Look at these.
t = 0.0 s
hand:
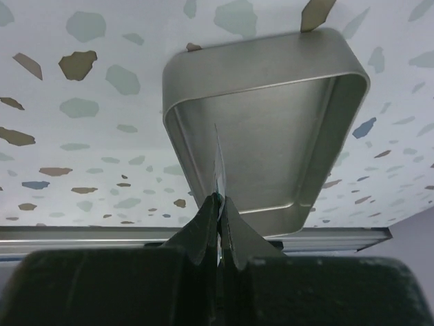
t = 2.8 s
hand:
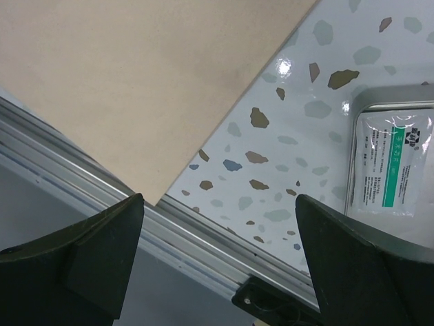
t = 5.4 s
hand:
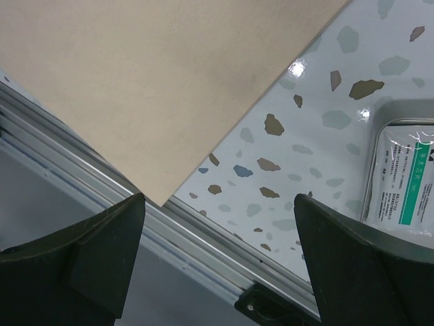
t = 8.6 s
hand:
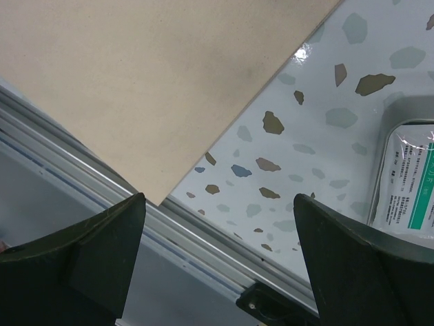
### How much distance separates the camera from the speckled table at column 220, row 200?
It's about 27.3 centimeters away.

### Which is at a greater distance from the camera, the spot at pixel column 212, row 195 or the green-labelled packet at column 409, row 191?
It's the spot at pixel column 212, row 195.

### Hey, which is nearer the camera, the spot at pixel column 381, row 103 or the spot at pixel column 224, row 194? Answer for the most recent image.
The spot at pixel column 381, row 103, by the look of it.

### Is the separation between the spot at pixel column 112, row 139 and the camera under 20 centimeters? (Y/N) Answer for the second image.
N

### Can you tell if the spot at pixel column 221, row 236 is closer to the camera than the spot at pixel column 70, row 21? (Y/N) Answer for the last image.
N

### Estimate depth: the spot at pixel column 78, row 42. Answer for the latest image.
Its depth is about 22.8 centimeters.

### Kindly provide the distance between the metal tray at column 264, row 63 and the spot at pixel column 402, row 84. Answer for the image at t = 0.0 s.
It comes to 9.7 centimeters.

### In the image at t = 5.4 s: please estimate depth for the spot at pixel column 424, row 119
Its depth is about 17.0 centimeters.

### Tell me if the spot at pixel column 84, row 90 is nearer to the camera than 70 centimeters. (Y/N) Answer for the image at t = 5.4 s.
Y

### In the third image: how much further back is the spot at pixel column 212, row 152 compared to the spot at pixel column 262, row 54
Estimated 6.7 centimeters.

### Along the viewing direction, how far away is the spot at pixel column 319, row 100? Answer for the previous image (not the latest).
19.3 centimeters.

